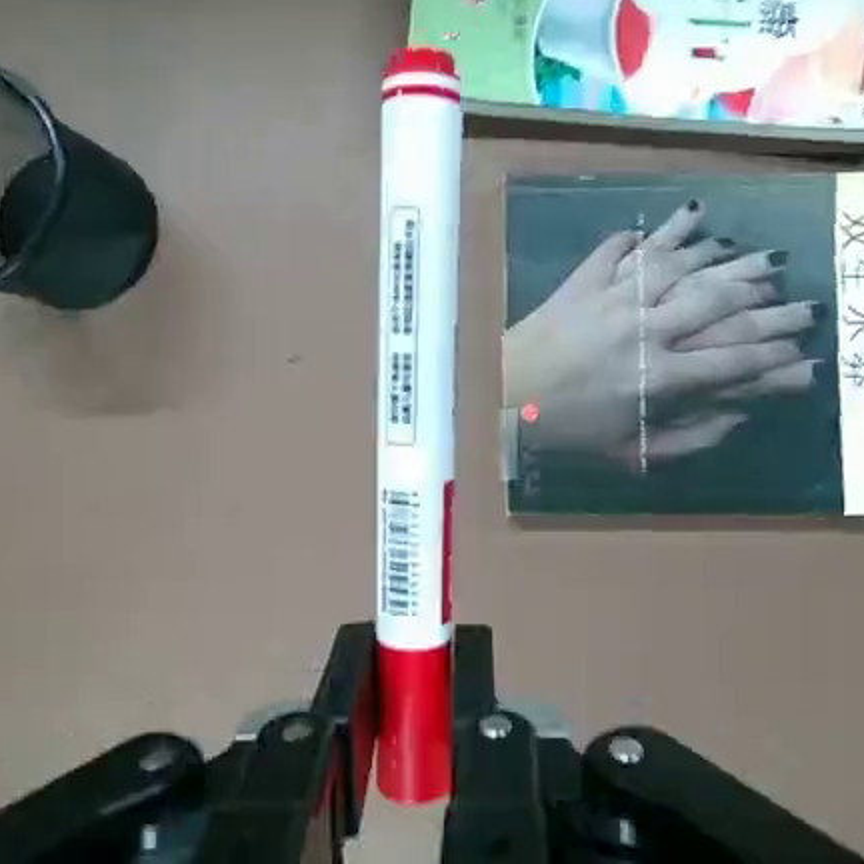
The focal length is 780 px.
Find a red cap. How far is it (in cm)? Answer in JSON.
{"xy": [413, 759], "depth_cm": 13.7}
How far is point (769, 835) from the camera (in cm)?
8.5
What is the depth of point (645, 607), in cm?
38.7
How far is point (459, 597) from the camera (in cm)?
38.8
